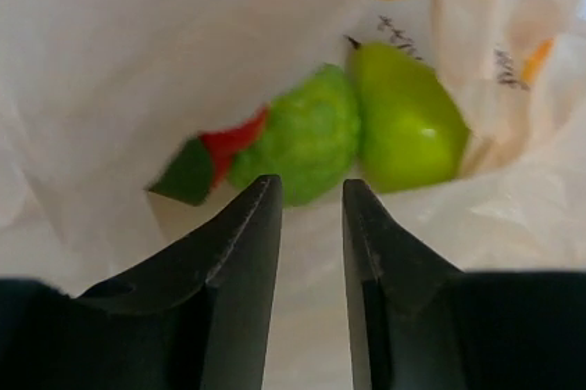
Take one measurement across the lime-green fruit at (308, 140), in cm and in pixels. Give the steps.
Actual size ~ 4.6 cm
Edges: (270, 115), (349, 168)
Apparent size = sqrt((349 - 270)**2 + (168 - 115)**2) = 95 px
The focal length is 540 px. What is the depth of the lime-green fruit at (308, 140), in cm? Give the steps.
Depth = focal length * actual size / apparent size = 540 * 4.6 / 95 = 26.1 cm
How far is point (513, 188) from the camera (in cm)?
22.7
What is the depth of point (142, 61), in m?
0.25
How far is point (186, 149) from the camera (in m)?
0.25
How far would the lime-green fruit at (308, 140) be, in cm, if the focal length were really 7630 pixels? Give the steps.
Depth = focal length * actual size / apparent size = 7630 * 4.6 / 95 = 369.5 cm
